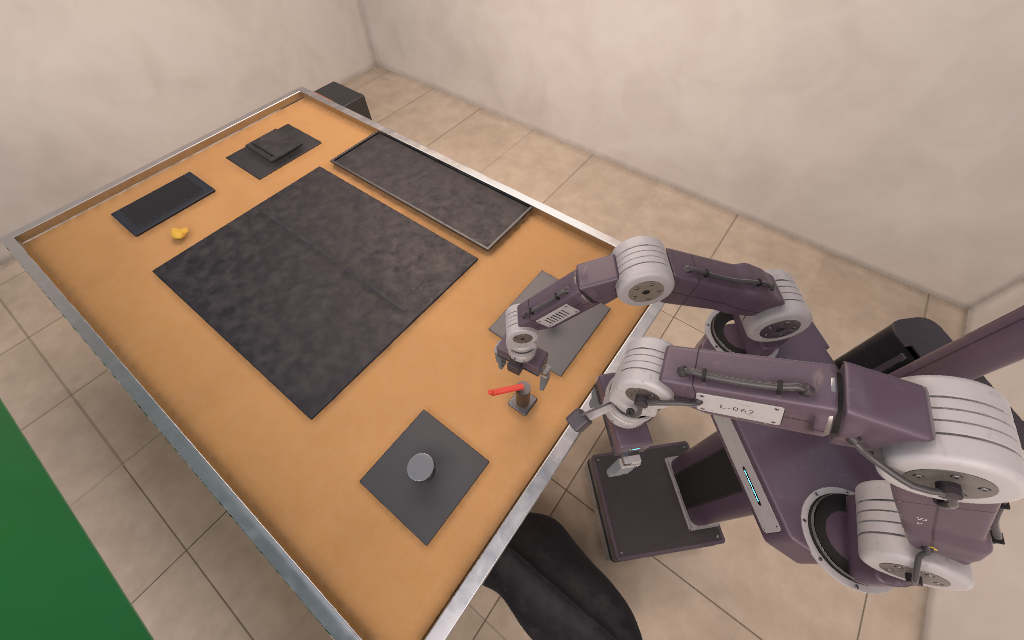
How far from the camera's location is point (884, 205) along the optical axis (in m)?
2.205

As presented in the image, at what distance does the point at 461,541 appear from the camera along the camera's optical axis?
0.990 m

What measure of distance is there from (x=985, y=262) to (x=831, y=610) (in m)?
2.066

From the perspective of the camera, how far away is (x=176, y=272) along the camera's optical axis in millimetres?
1471

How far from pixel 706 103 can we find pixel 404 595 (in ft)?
9.545

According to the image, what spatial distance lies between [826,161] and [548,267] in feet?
6.513

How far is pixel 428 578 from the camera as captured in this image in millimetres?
948

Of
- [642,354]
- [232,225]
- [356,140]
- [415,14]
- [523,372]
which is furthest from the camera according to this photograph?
[415,14]

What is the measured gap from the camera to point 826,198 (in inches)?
92.84

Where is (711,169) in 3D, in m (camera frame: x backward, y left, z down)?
(-2.661, -1.387, -1.047)

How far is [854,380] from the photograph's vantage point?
1.118 feet

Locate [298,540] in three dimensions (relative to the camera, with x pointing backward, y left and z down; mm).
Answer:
(-994, 555, 573)

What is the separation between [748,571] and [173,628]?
7.744ft

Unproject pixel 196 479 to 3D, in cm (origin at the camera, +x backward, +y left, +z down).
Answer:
(-183.2, 151.1, 76.4)

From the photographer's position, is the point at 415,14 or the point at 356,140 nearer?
the point at 356,140

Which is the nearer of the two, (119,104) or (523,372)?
(523,372)

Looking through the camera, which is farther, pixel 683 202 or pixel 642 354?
pixel 683 202

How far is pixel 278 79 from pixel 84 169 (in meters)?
1.565

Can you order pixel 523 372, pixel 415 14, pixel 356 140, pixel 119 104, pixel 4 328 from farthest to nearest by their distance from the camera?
pixel 415 14 → pixel 119 104 → pixel 4 328 → pixel 356 140 → pixel 523 372

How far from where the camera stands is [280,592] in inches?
62.64

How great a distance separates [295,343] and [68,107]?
282.5 centimetres

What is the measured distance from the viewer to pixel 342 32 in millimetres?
3572

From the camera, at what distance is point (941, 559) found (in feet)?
1.498
